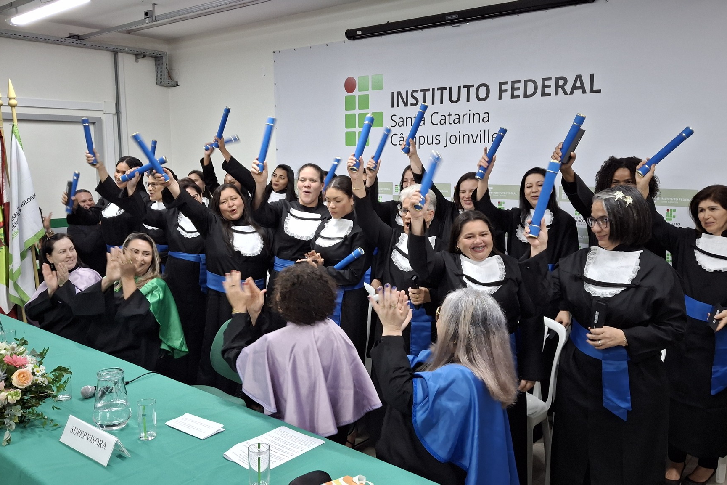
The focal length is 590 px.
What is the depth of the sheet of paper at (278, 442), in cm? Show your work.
Edge pixels: (223, 455), (324, 442)
Actual size ≈ 28.2 cm
Apparent size = √((324 − 223)² + (455 − 442)²) = 102 px
Distance = focal length × actual size ÷ apparent size = 590 × 28.2 ÷ 102 = 163.1 cm
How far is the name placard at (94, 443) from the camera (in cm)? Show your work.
Edge pixels: (65, 425), (129, 456)
Actual size ≈ 19.3 cm
Apparent size = √((129 − 65)² + (456 − 425)²) = 71 px
Distance = focal length × actual size ÷ apparent size = 590 × 19.3 ÷ 71 = 160.4 cm
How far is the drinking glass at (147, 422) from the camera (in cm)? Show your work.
Edge pixels: (145, 398), (147, 440)
Actual size ≈ 12.0 cm
Apparent size = √((147 − 145)² + (440 − 398)²) = 42 px
Distance = focal length × actual size ÷ apparent size = 590 × 12.0 ÷ 42 = 168.6 cm
